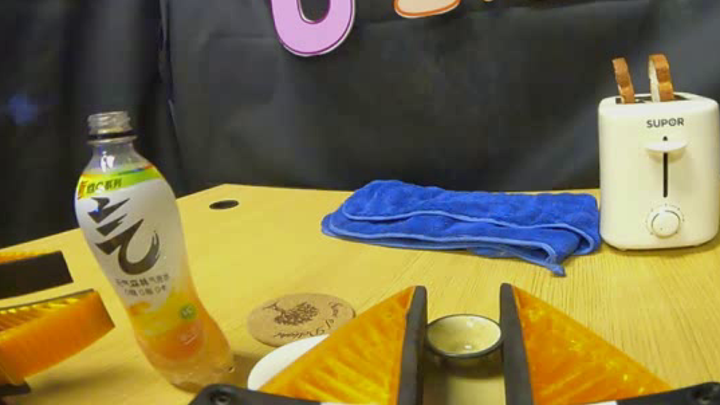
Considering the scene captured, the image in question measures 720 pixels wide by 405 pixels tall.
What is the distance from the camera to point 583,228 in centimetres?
41.4

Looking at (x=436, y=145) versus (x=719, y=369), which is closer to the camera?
(x=719, y=369)

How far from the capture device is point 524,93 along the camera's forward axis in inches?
26.23

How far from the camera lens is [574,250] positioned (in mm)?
405

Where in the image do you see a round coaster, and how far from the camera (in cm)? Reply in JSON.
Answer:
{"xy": [298, 318], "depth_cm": 37.2}

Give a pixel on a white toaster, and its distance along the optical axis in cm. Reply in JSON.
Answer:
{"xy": [660, 168], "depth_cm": 32.6}

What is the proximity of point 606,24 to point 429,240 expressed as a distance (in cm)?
48.3

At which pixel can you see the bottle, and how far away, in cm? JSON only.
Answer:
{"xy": [144, 254], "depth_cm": 22.2}

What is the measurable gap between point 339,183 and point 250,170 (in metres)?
0.261

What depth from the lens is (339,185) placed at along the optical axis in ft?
3.007

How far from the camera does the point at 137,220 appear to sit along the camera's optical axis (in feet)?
0.711

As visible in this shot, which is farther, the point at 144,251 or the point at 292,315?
the point at 292,315

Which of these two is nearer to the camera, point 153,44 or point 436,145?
point 436,145

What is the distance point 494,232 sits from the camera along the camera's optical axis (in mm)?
451

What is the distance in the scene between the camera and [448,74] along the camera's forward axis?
72.3 cm

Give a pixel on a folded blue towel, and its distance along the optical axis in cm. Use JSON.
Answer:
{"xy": [455, 219], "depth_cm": 50.3}

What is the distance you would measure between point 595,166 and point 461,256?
366mm

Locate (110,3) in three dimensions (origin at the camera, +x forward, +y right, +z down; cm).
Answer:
(96.7, -76.8, -56.0)

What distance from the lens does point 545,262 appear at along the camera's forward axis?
1.302ft

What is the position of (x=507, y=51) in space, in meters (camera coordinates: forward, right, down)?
(0.651, 0.247, -0.288)

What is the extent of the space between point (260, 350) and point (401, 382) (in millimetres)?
265
